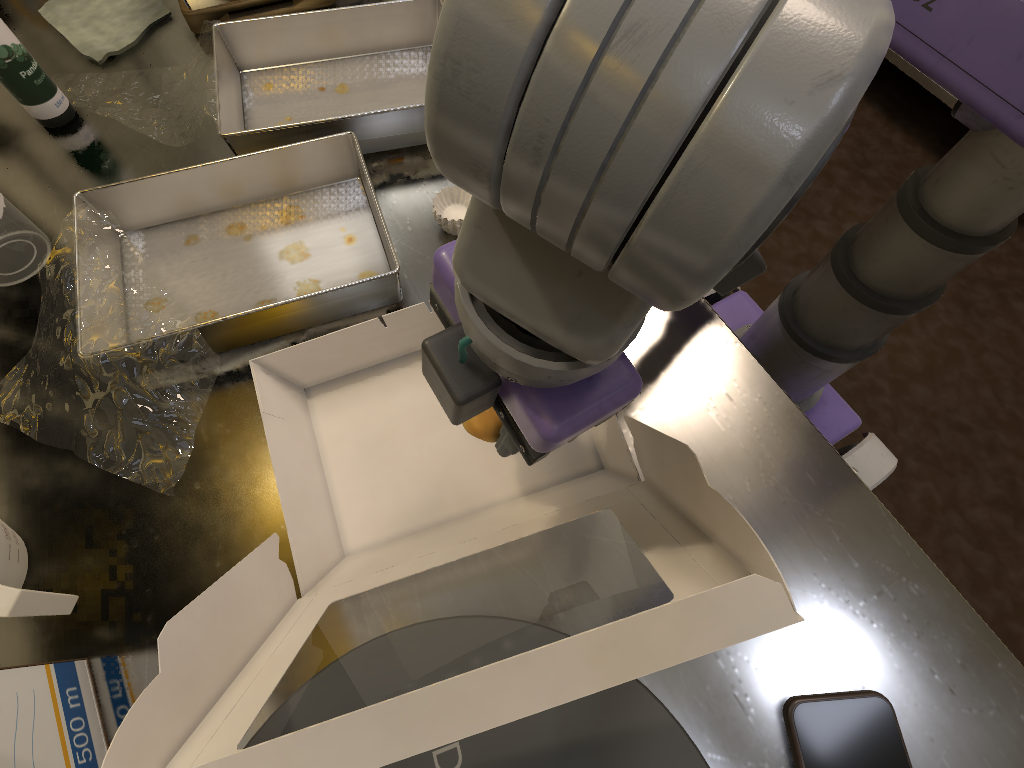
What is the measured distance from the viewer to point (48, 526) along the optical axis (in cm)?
38.8

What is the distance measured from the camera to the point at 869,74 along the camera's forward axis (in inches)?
3.07

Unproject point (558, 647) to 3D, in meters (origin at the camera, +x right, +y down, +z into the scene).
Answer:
(0.014, 0.082, 0.158)

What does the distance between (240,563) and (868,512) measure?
459 millimetres

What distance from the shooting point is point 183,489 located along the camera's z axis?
1.320 ft

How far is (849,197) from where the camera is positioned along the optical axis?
1.654 meters

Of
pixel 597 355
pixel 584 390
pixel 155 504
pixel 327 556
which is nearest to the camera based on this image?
pixel 597 355

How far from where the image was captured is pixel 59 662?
0.330 metres

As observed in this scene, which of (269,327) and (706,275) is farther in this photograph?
(269,327)

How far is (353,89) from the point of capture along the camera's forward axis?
23.37 inches

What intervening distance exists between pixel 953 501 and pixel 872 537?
118.2 cm

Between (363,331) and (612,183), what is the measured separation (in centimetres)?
31.3

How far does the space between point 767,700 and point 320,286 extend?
0.494 metres

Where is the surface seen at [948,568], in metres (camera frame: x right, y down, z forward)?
(1.022, 0.432, 1.189)

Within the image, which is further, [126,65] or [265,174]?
[126,65]

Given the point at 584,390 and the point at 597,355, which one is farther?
the point at 584,390

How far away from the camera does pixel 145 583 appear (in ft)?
1.226

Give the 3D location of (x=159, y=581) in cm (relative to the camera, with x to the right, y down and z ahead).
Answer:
(-26.0, 14.6, 37.5)

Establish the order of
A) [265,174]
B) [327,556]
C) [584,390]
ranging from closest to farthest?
1. [584,390]
2. [327,556]
3. [265,174]

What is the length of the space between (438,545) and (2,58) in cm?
62.6

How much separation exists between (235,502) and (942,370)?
68.25 inches

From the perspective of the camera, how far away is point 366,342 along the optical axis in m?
0.388

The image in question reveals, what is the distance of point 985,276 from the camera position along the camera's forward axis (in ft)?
5.055
